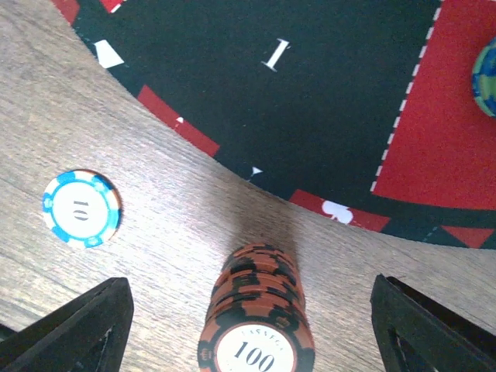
[request] How far does the blue-and-white chip at (81, 203) sit from the gripper fingertips? Give it in cm.
[reply] 10.4
